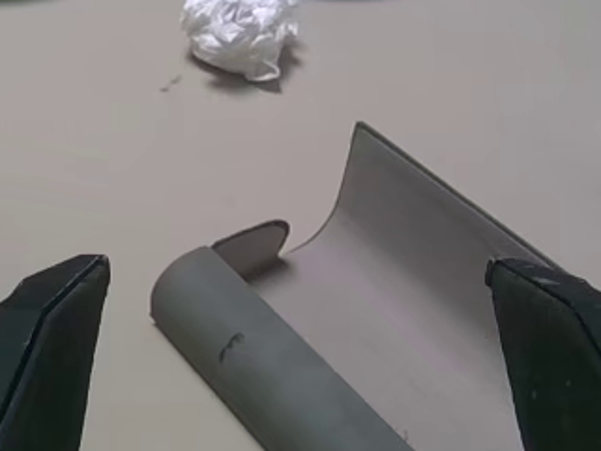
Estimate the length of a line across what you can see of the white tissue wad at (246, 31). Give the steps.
Actual span ≈ 5.2 cm
Endpoints: (181, 27), (294, 34)
Span in the image = √((294 − 181)² + (34 − 27)²) = 113 px
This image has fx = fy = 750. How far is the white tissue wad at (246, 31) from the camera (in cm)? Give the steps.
Depth = focal length × actual span ÷ span in the image = 750 × 5.2 ÷ 113 = 34.5 cm
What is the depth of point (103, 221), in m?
0.269
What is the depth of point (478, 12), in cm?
45.0
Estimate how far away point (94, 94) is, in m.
0.326
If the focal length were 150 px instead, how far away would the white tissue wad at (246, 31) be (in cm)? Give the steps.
Depth = focal length × actual span ÷ span in the image = 150 × 5.2 ÷ 113 = 6.9 cm
